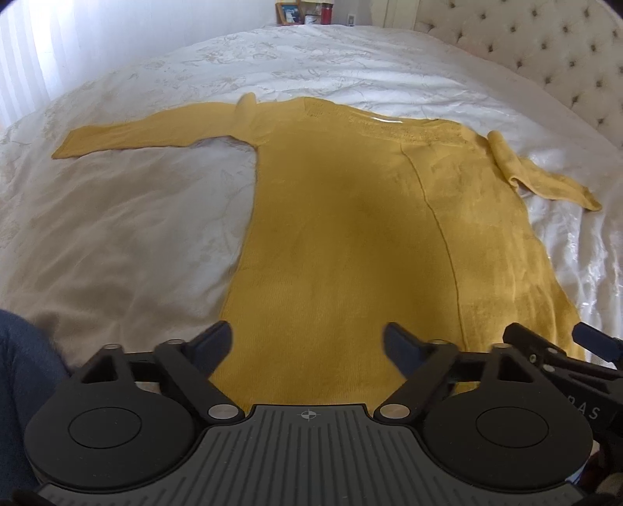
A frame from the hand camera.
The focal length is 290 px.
- So how far is pixel [213, 93] from pixel [487, 266]?
(1) 50.3 centimetres (2) 32.1 centimetres
- (1)
- So how far is pixel [219, 248] from pixel [164, 39]?
(1) 454.2 centimetres (2) 140.9 centimetres (3) 307.5 centimetres (4) 208.1 centimetres
- (2)
- So how far is pixel [271, 79] from pixel [356, 174]?
(1) 72.4 centimetres (2) 48.3 centimetres (3) 21.6 centimetres (4) 32.3 centimetres
- (4)
- hey which is further back, pixel [164, 39] or pixel [487, 266]
(1) pixel [487, 266] (2) pixel [164, 39]
- (2)
- Camera distance of pixel [271, 79]?
(1) 48.8 centimetres (2) 191.5 centimetres (3) 379.4 centimetres (4) 96.7 centimetres
- (1)
